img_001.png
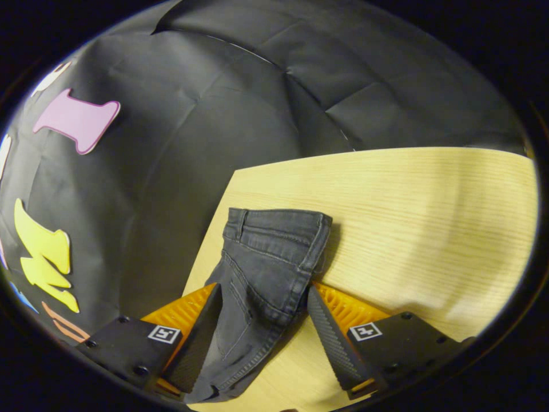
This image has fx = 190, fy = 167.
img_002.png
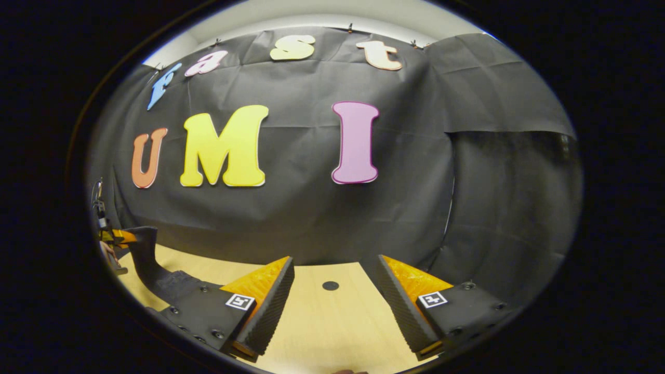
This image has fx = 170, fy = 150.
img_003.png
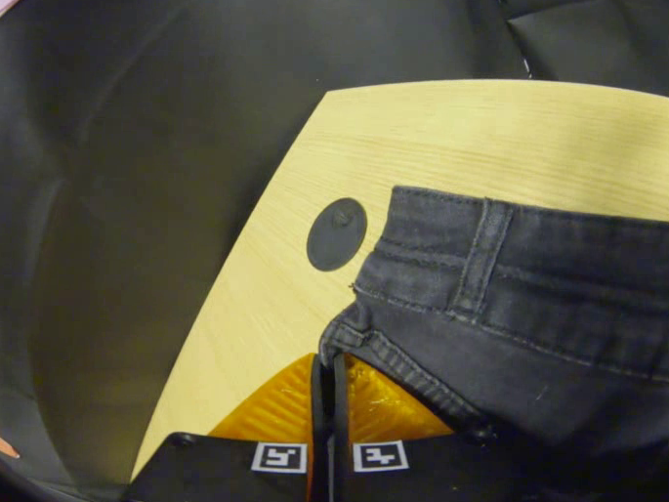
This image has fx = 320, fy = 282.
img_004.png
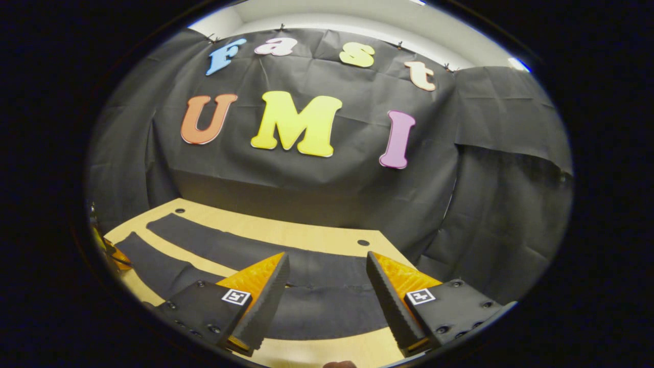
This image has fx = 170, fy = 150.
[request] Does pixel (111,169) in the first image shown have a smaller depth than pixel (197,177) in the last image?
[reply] yes
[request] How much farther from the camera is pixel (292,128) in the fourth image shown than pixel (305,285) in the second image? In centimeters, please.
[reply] 16.6 cm
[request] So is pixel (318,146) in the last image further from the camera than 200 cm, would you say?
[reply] no
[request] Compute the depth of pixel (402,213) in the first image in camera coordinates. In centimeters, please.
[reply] 11.4 cm
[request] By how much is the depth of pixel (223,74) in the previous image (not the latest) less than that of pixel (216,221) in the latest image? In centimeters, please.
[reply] 34.7 cm
